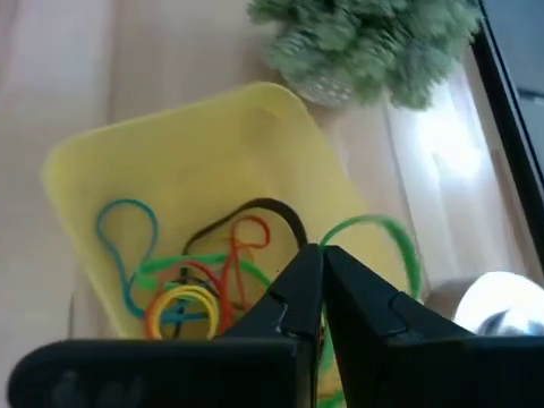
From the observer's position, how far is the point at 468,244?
0.293 meters

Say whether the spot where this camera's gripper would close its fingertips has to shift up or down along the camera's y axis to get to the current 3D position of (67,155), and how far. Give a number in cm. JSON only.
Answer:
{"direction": "up", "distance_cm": 3.8}

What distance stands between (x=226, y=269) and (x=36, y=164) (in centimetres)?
12.0

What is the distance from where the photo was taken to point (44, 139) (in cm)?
21.6

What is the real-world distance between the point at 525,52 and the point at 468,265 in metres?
2.279

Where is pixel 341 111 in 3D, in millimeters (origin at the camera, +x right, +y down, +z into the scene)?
(57, -75, 297)

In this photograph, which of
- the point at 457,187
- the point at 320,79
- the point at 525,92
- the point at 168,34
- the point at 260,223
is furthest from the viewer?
the point at 525,92

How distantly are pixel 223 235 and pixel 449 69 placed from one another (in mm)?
164

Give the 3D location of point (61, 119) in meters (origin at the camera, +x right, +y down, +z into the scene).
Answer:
(-0.123, -0.050, 0.223)

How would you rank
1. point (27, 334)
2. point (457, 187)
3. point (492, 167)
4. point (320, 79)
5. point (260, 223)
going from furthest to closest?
point (492, 167) → point (457, 187) → point (260, 223) → point (320, 79) → point (27, 334)

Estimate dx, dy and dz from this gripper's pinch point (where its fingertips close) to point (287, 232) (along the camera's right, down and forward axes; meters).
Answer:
(-0.007, 0.001, 0.131)

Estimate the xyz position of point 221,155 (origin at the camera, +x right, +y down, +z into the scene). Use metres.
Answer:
(-0.031, -0.030, 0.235)

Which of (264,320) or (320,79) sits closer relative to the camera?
(264,320)

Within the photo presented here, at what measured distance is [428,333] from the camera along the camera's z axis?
0.059 meters

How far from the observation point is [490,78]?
0.369 metres

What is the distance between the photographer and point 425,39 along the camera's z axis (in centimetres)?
19.1

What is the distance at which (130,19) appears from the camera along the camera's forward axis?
26.2 centimetres

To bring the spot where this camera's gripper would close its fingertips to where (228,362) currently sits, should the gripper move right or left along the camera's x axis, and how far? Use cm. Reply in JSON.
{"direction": "left", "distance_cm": 2.1}

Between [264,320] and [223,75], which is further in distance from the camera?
[223,75]

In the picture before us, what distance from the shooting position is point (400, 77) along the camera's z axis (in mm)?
207

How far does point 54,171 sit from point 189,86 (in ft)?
0.430

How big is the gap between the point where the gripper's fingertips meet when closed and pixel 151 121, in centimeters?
11.1

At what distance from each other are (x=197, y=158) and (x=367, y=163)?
13.5cm

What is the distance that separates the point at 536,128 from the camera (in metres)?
1.750

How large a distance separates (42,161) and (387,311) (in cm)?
21.2

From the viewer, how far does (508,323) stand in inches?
8.92

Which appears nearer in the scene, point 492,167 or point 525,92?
point 492,167
